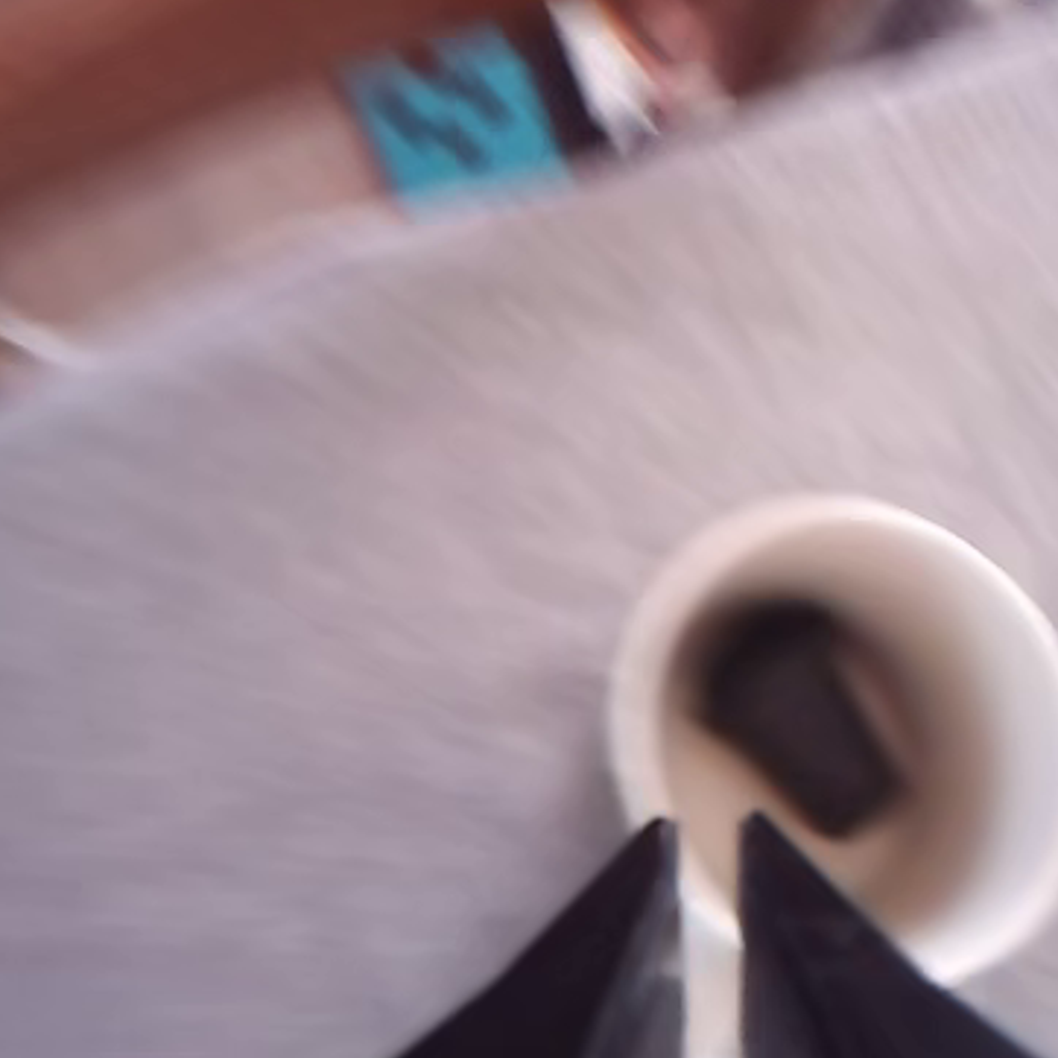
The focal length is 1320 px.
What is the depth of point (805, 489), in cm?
32.2
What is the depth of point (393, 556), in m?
0.299
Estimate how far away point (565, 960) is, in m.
0.100
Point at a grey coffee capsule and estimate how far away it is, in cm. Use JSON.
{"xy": [796, 711], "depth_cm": 30.3}
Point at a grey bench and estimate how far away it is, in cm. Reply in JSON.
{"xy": [150, 699], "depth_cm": 28.4}
